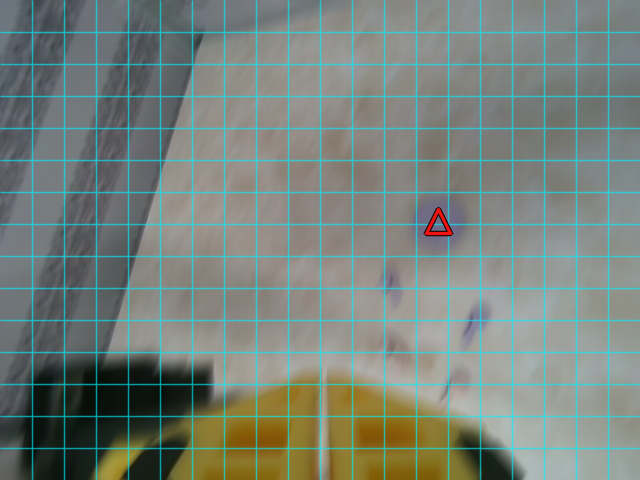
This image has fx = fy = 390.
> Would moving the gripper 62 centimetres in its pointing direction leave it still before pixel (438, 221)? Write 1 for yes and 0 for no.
0
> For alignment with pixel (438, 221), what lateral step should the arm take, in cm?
Right: 11.2 centimetres.
